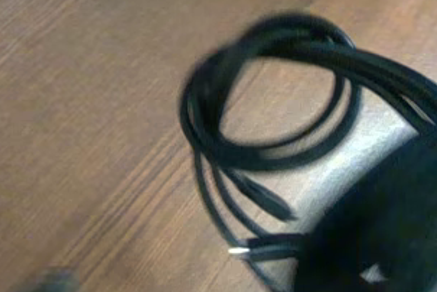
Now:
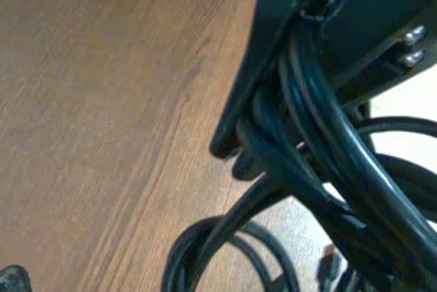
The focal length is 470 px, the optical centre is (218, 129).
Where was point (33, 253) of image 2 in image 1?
[86, 131]
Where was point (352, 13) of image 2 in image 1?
moved
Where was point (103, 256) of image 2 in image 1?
[156, 161]
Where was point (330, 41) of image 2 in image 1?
moved
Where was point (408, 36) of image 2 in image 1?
moved
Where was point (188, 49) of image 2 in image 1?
out of view
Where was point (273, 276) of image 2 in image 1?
hidden
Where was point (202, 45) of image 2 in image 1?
out of view
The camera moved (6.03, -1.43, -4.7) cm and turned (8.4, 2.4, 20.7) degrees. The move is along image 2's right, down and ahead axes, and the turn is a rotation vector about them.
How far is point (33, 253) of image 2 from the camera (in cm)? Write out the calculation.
Same point in image 1: (86, 131)
Lens distortion: small
With the camera's turn undone = (86, 131) rotated by (-8.4, -2.4, -20.7) degrees = (84, 251)
Shift in x = 84 − 33 = 51 px
Pixels from centre = 84 − 218 = -134 px
Depth = (focal length × move right − pixels from centre × move ahead) / shift = (470 × 6.03 − (-134) × (-4.7)) / 51 = (2834.1 − 629.8) / 51 = 2204.3 / 51 = 43.2 cm
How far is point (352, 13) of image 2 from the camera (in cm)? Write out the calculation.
Same point in image 1: it moved, so can't triangulate
Depth ≈ 11.7 cm
